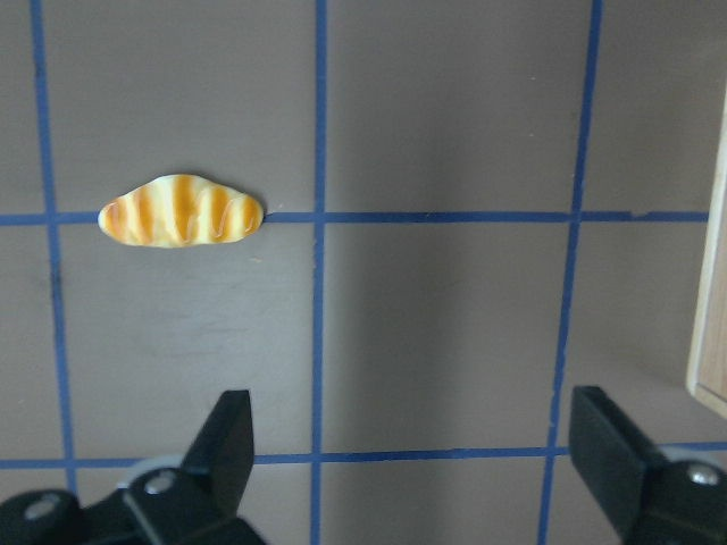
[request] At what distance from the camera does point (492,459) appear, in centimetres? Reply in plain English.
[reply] Along the camera's viewing axis, point (492,459) is 55.2 cm out.
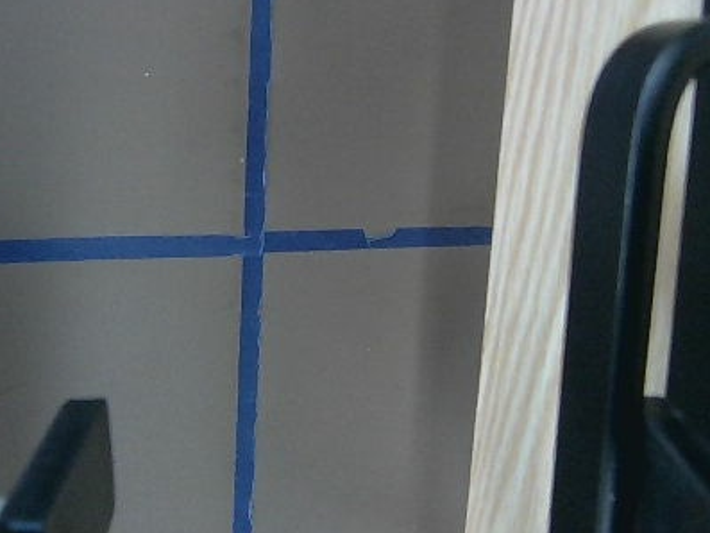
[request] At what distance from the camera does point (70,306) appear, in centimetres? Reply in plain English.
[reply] Along the camera's viewing axis, point (70,306) is 35.5 cm out.
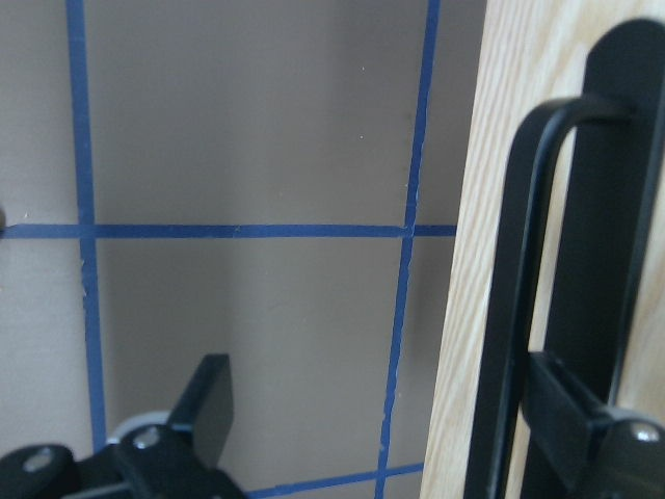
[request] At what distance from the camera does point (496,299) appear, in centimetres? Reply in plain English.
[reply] Along the camera's viewing axis, point (496,299) is 14.4 cm out.
